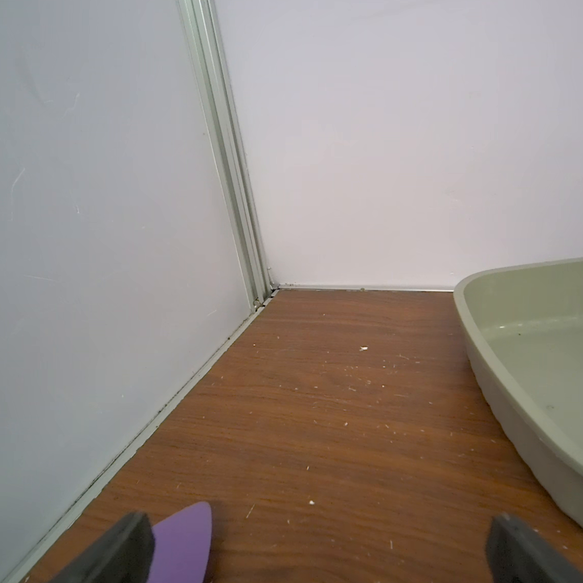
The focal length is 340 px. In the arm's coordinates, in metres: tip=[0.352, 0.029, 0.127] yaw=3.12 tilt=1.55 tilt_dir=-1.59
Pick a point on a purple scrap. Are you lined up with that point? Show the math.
Purple scrap: at (180, 556)
Spot straight below the gripper: below the image
Error right in the image: about -0.091 m
Error up in the image: about 0.054 m
Image right, in the arm's axes = (cos(yaw), sin(yaw)) = (cos(3.12), sin(3.12)) = (-1.000, 0.022)
Image up, in the arm's axes = (-sin(yaw), cos(yaw)) = (-0.022, -1.000)
Move = error right * image right + error up * image up = -0.091 * (-1.000, 0.022) + 0.054 * (-0.022, -1.000) = (0.090, -0.056) m
New position = tip + move = (0.352, 0.029) + (0.090, -0.056) = (0.442, -0.027) m
Length of the move = sqrt(0.090^2 + (-0.056)^2) = 0.106 m
Lined up (within 0.02 m)? 0.106 >= 0.02, so no
